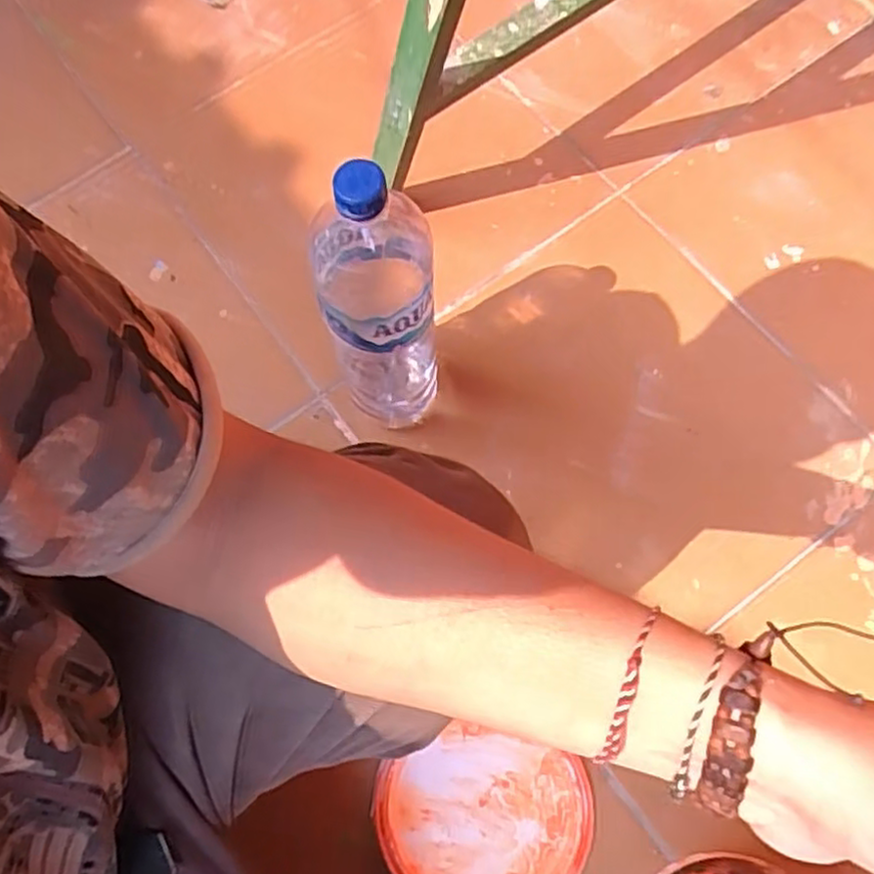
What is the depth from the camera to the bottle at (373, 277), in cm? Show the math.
Edges: (369, 158), (380, 421)
Physical span parallel to the image plane ~ 20.6 cm
Apparent span = sqrt((380 - 369)**2 + (421 - 158)**2) = 263 px
Focal length ~ 700 px
Depth = focal length * physical span / apparent span = 700 * 20.6 / 263 = 54.8 cm
